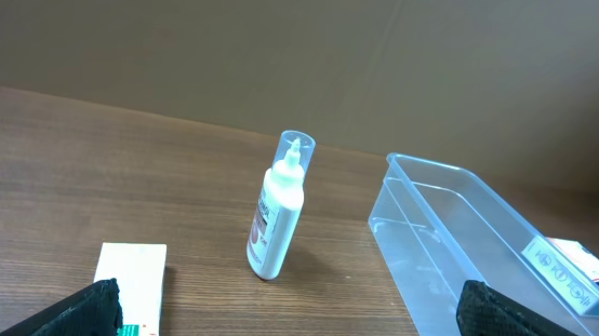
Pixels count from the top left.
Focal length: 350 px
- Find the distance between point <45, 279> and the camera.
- 0.264 m.
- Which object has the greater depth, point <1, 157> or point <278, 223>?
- Point <1, 157>.
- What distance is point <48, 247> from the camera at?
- 0.290 m.
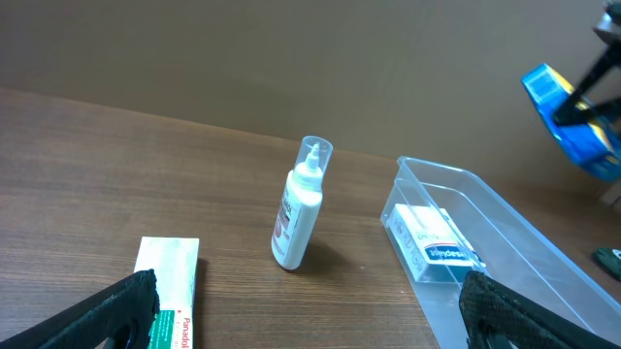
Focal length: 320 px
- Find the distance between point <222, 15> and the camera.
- 0.489 m.
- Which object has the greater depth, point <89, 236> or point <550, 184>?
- Point <550, 184>.
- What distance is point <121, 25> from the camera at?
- 0.476 m.
